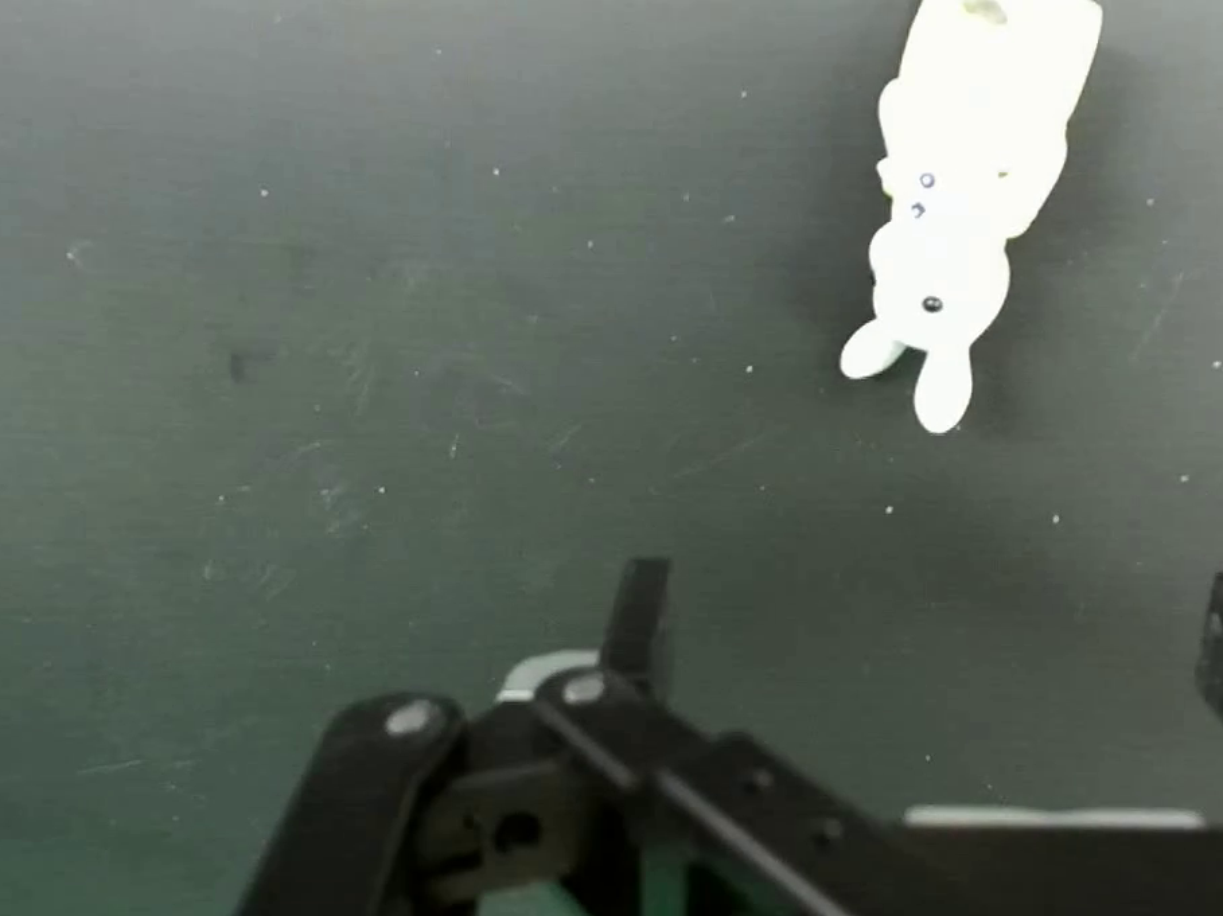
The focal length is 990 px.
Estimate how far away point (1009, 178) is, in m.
0.21
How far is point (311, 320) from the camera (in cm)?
28.1
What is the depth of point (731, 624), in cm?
31.0
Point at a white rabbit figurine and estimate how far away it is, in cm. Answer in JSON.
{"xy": [968, 163], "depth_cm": 21.4}
